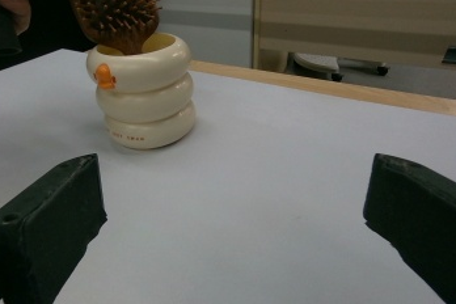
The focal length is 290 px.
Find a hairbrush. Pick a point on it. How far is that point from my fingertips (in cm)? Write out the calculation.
Where the fingertips would meet: at (230, 163), depth ≈ 11.2 cm
Hairbrush: at (117, 12), depth ≈ 26.9 cm
Forward = object depth - fingertip depth = 26.9 - 11.2 = 15.7 cm
Right of the fingertips ≈ -9.5 cm
Down from the fingertips ≈ -13.4 cm
Distance = √(forward² + right² + down²) = √(15.7² + (-9.5)² + (-13.4)²) = 22.7 cm
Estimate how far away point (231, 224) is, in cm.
21.8
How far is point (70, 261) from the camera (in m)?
0.07
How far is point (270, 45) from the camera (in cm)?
146.0
